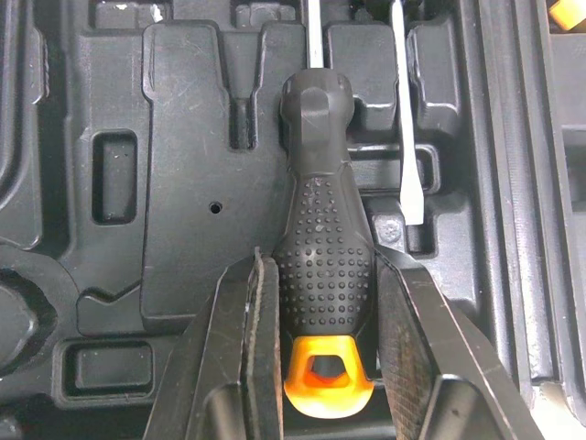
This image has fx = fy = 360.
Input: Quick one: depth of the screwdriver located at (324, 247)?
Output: 8.0 centimetres
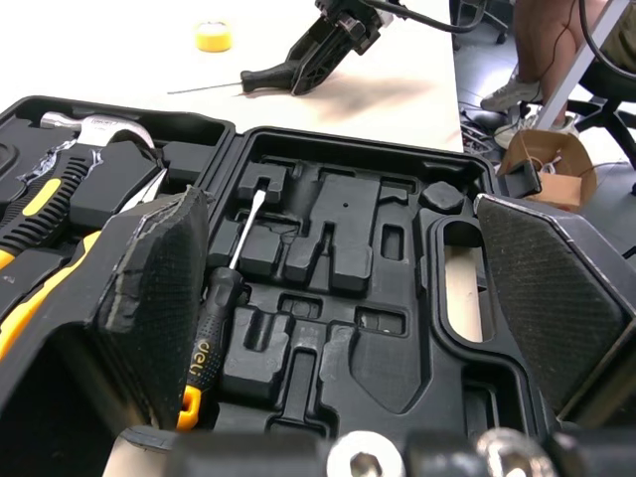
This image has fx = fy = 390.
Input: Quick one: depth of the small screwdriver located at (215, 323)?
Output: 20.0 centimetres
